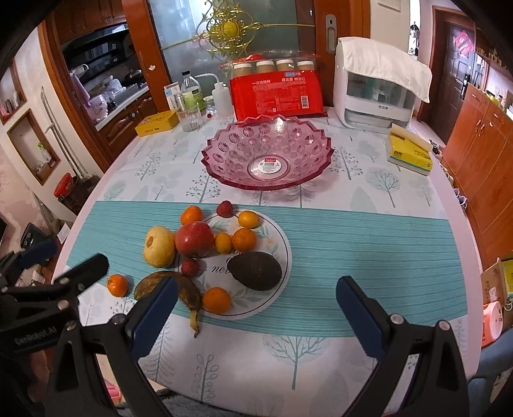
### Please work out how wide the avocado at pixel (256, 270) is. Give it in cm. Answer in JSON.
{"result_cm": 7.9}

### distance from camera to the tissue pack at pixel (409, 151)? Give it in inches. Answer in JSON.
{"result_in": 14.5}

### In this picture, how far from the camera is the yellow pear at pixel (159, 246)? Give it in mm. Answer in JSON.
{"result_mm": 287}

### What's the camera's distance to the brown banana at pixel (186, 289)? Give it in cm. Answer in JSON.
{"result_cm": 27.3}

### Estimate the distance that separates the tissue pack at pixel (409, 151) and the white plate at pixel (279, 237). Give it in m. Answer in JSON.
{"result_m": 0.412}

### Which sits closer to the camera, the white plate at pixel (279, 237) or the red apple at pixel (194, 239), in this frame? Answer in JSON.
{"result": "red apple"}

